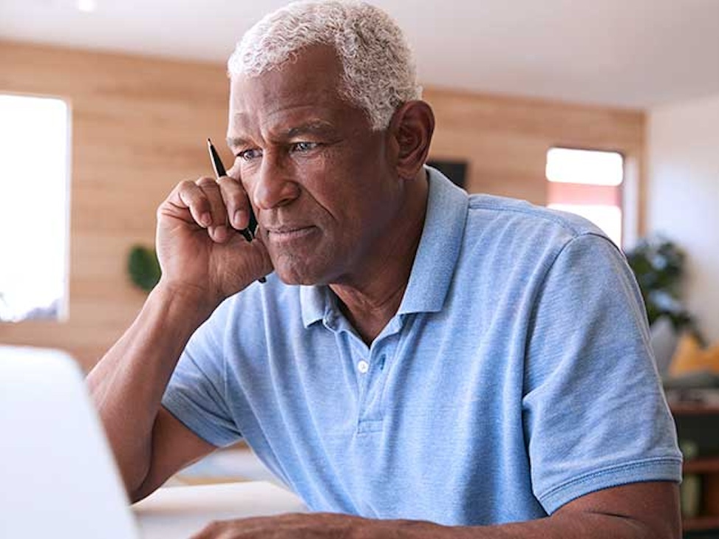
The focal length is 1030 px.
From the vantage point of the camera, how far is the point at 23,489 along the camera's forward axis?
0.51 meters

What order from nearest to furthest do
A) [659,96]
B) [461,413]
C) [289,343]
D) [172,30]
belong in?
[461,413] → [289,343] → [172,30] → [659,96]

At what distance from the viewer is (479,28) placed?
688 cm

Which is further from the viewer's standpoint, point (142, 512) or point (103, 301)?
point (103, 301)

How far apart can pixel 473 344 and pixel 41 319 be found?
6844mm

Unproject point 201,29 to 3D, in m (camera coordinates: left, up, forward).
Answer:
(1.08, 1.64, 7.02)

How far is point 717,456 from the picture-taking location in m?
4.81

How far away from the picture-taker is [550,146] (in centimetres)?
954

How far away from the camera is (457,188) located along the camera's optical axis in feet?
4.31

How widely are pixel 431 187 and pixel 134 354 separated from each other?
1.38ft

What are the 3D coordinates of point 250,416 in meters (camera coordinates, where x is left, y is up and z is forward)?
(0.14, -0.19, 1.36)

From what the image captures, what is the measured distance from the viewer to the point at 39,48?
751 centimetres

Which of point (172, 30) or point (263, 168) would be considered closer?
point (263, 168)

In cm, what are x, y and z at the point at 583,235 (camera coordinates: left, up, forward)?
(-24, 4, 110)

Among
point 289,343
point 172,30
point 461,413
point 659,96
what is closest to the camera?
point 461,413

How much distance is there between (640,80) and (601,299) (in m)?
7.96

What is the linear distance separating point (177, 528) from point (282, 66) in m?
0.54

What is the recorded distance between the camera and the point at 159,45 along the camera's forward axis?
7.53 m

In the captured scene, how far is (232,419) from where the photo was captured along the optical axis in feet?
4.56

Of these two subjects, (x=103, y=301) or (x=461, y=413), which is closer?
(x=461, y=413)

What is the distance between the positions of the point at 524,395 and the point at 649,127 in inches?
368

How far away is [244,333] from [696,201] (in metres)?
8.55

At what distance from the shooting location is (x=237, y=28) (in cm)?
698
